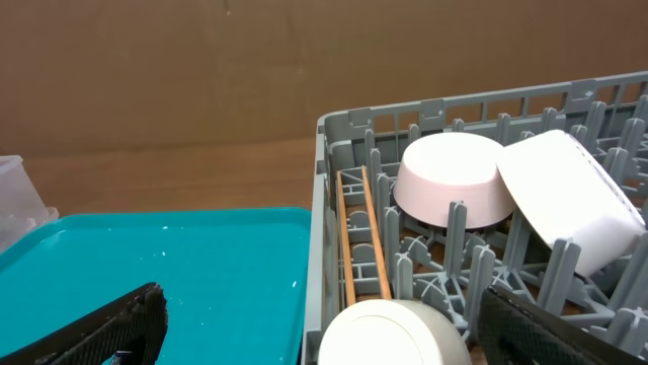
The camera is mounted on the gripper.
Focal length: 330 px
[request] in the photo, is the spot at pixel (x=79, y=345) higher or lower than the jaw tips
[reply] lower
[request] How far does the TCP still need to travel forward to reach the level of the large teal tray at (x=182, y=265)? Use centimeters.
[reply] 22.4
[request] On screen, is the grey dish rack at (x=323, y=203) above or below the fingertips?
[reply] above
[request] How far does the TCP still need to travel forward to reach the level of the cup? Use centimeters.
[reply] 2.7
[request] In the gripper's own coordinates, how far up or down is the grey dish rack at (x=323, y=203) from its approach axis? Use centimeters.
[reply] down 5.3
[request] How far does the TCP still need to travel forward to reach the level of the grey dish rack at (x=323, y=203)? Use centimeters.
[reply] 15.9
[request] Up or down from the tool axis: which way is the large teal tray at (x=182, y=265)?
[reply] down
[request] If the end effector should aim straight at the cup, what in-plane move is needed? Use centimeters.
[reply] right 2.9 / down 4.8
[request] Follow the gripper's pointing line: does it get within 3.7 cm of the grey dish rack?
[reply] no
